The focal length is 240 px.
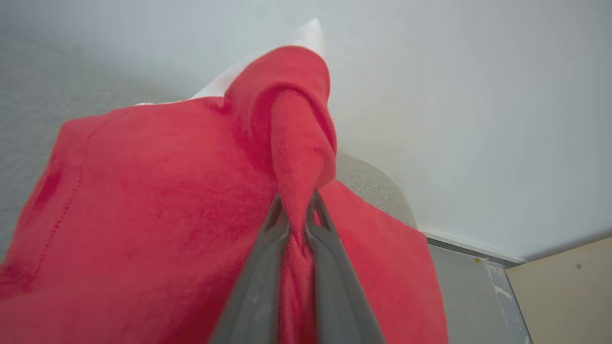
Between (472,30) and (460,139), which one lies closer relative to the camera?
(472,30)

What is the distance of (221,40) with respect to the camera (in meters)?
0.327

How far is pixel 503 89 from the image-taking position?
0.346m

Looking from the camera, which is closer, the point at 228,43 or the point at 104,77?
the point at 104,77

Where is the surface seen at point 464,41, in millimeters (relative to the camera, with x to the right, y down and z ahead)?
(211, -199, 304)

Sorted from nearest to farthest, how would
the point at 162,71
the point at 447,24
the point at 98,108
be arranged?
the point at 98,108
the point at 447,24
the point at 162,71

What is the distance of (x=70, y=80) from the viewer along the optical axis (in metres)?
0.199

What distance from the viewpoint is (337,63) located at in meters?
0.341

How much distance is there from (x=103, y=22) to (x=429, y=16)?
0.439m

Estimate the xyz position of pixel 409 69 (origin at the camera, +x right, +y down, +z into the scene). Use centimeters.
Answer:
(15.0, -17.6, 34.0)

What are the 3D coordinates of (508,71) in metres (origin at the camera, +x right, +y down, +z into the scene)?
(0.291, -0.171, 0.325)

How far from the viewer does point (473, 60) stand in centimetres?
32.2

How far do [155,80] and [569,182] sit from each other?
33.29 inches

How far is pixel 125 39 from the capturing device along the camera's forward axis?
0.331 meters

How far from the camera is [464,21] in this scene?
0.288 m

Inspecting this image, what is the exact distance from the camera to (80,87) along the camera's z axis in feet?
0.655

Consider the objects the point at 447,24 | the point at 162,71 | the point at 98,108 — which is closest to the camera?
the point at 98,108

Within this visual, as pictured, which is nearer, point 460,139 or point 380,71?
point 380,71

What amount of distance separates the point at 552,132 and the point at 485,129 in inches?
4.70

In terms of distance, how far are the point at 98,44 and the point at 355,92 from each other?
394 millimetres

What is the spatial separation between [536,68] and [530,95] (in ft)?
0.148

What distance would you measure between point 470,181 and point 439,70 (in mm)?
280

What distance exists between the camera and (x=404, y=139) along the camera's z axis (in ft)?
1.415
